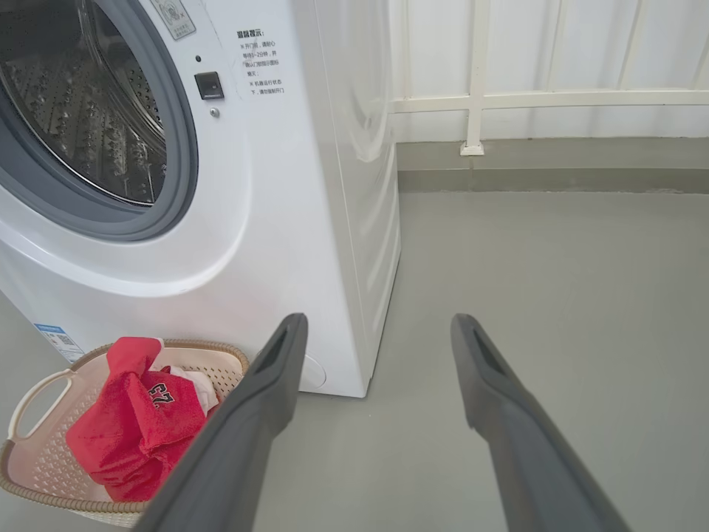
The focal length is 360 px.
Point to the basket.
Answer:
[36,395]

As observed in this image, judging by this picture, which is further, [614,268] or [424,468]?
[614,268]

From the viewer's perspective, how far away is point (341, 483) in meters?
0.443

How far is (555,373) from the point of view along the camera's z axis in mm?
521

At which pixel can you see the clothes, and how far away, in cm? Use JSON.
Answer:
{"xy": [139, 421], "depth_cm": 40.5}

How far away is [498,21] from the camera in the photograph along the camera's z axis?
903 mm

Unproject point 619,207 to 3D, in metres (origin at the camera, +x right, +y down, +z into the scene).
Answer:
(0.665, -0.145, 0.869)

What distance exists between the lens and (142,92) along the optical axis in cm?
65.4

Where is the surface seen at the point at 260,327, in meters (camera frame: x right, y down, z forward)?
(-0.119, 0.079, 0.464)

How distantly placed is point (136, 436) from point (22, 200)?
31.9 centimetres

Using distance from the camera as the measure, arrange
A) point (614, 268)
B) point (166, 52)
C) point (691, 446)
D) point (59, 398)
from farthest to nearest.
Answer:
point (614, 268) → point (59, 398) → point (691, 446) → point (166, 52)

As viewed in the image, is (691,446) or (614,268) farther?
(614,268)

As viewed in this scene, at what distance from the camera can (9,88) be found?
0.434 metres

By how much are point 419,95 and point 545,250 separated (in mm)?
569

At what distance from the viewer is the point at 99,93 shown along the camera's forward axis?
2.037ft

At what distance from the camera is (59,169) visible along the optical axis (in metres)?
0.483

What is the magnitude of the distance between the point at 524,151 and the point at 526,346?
71.9cm

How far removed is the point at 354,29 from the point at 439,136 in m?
0.771

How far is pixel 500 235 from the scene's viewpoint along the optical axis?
2.776 ft
